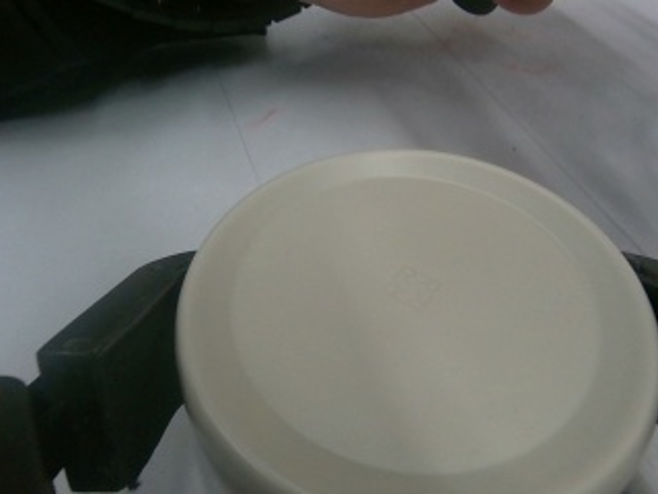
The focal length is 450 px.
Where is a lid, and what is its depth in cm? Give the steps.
Location: (420, 318)
Endpoints: (177, 322), (654, 322)
Size in pixels = 654 - 177 = 477 px
Actual size ~ 7.5 cm
Distance = focal length * actual size / size in pixels = 450 * 7.5 / 477 = 7.1 cm
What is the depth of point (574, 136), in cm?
15.2
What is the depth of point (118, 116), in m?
0.17
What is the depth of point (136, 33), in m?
0.17
